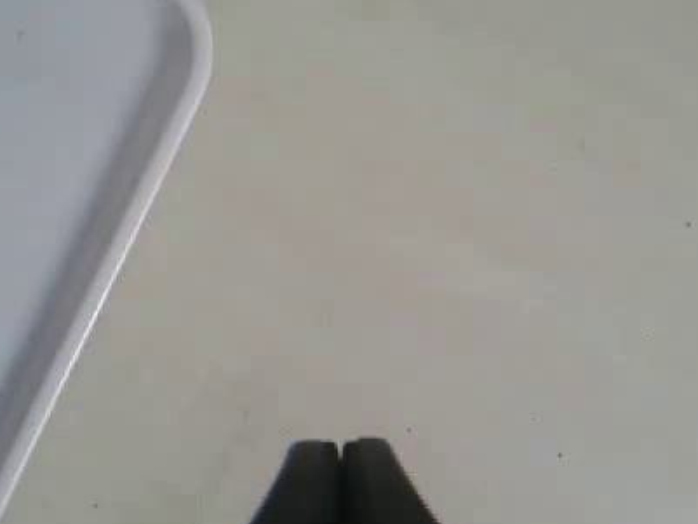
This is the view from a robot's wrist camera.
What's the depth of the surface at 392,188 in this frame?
Roughly 29.5 centimetres.
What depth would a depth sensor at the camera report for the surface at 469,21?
Roughly 29.8 centimetres.
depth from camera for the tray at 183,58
Roughly 28.7 centimetres.
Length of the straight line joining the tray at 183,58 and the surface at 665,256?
Roughly 17.9 centimetres.
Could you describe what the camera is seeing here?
The view looks down on a mostly bare, pale beige surface with a few small dark specks. Part of a light grey, tray-like object with a raised rim and a rounded corner shows on the left. Two dark gripper fingertips poke in at the bottom.
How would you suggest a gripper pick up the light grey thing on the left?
Pinch its raised rim gently and keep it level while lifting.
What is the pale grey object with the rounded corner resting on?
A beige surface
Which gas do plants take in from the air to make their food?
Carbon dioxide
